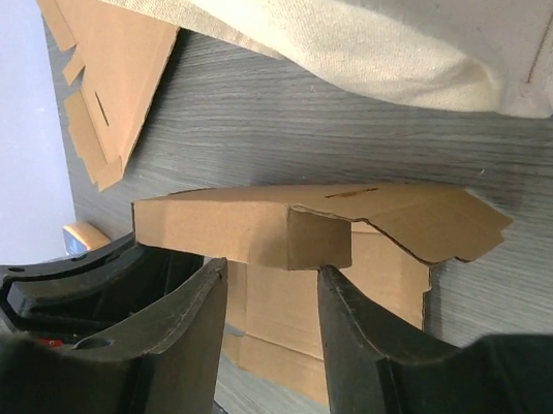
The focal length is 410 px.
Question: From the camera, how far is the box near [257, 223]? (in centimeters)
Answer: It's 15.5 centimeters away.

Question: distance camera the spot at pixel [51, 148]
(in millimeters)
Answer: Its depth is about 660 millimeters.

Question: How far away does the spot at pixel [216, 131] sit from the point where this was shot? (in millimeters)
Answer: Roughly 308 millimeters from the viewpoint.

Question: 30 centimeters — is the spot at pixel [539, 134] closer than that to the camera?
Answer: yes

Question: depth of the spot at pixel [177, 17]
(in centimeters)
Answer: 18.1 centimeters.

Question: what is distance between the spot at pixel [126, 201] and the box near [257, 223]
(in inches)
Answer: I'd say 14.1 inches.

